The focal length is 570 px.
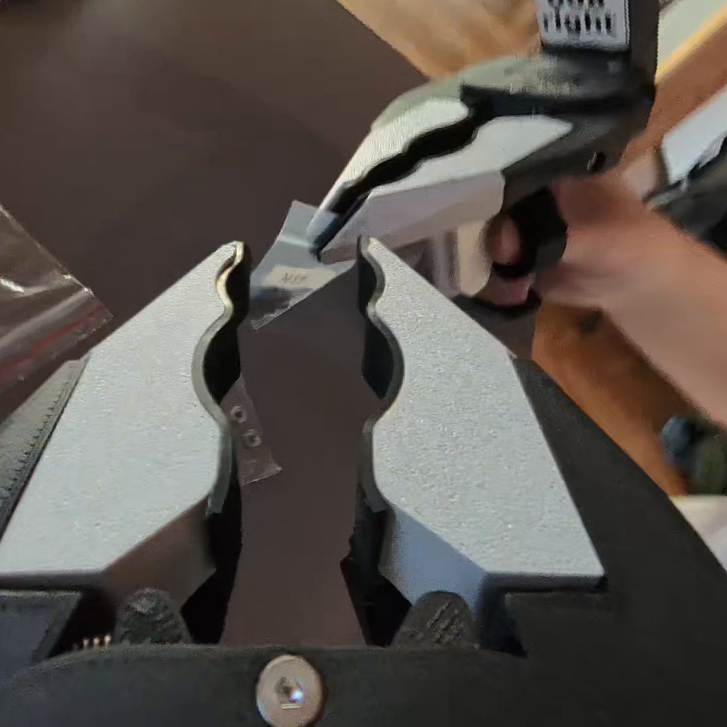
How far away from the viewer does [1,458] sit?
0.075 meters

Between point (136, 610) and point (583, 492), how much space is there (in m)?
0.055

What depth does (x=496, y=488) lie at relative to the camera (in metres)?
0.077

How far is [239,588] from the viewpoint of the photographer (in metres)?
0.168

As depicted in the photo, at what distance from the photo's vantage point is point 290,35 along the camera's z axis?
0.337m

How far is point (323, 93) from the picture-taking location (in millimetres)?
324

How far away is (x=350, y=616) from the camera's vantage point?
185mm

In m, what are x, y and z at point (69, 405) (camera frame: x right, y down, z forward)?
(-0.045, 0.006, 0.083)

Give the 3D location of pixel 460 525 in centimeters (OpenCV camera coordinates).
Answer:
(1.1, 1.9, 7.3)

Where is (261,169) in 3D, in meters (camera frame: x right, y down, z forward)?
(-0.049, -0.093, 0.258)

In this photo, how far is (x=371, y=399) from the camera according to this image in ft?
0.760

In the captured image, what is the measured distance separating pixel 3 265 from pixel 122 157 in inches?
2.83

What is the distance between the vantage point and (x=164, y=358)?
92mm

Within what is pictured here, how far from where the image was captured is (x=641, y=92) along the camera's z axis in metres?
0.217

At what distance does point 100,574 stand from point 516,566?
0.047 meters
